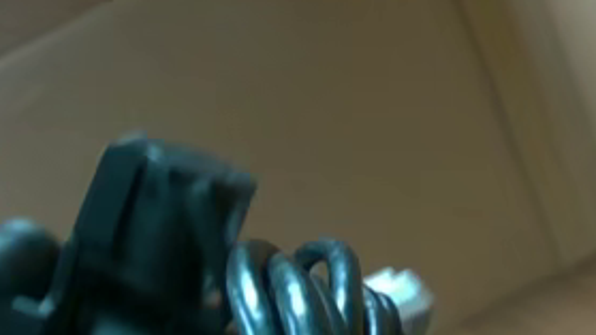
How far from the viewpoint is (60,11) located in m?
0.923

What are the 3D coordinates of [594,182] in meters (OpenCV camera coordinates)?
(0.425, 0.021, 0.965)

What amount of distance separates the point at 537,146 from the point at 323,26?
33.8 cm

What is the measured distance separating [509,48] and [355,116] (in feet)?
0.752

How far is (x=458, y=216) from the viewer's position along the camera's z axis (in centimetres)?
96.3

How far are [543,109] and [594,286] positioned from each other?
0.253 metres

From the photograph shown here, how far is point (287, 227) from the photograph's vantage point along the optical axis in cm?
94.6

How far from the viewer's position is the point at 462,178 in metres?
0.958

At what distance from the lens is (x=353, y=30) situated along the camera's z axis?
0.936 m

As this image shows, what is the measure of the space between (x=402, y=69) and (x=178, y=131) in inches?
12.19

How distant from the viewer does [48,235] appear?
361 millimetres

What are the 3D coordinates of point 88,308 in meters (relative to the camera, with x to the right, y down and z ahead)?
(-0.099, 0.067, 0.330)

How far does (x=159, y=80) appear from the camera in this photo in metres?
0.931

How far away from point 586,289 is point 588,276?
34 mm

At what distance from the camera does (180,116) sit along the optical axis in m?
0.936

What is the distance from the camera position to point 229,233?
32.6cm

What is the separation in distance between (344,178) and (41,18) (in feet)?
1.433

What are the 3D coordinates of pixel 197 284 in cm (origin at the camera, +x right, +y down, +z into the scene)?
(-4.7, 5.6, 32.6)
